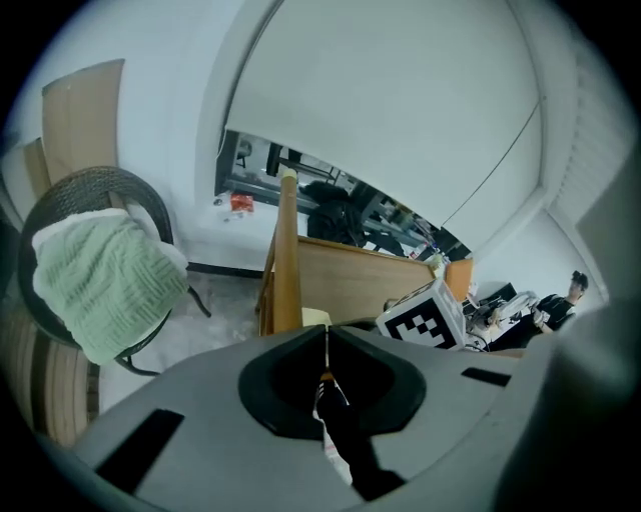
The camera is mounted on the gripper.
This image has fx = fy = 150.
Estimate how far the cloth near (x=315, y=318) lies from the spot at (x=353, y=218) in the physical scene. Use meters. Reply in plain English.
In the real scene, the spot at (x=353, y=218) and the cloth near (x=315, y=318) are separated by 0.785 m, point to point.
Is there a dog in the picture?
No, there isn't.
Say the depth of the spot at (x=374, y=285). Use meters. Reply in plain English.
The estimated depth of the spot at (x=374, y=285) from the camera is 0.391 m.
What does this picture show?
A fisheye view of a room from a gripper, with a dark woven chair holding a green cloth, a wooden piece of furniture, a box with a black-and-white marker, and a person in the background.
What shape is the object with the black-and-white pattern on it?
It is shaped like a cube.
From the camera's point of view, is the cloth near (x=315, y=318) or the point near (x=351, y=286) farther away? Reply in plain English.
Out of the point near (x=351, y=286) and the cloth near (x=315, y=318), the one further from the camera is the point near (x=351, y=286).
